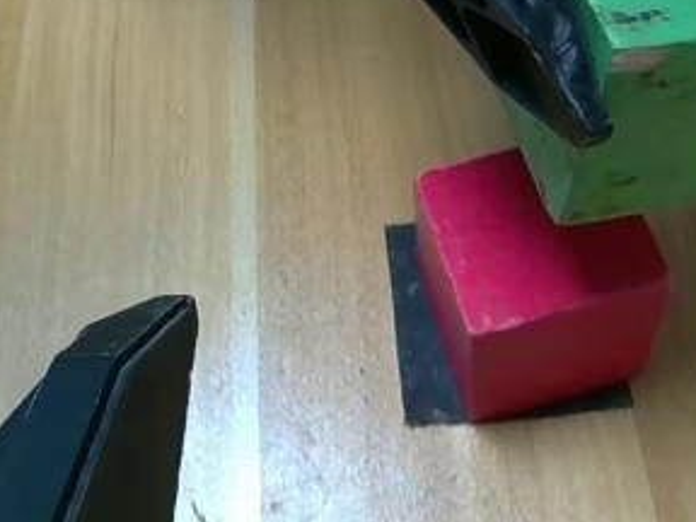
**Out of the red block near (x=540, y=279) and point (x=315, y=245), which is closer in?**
The red block near (x=540, y=279).

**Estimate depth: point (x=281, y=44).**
28.0 cm.

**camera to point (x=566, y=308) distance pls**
17.7 cm.

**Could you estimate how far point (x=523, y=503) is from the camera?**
19.3 cm.

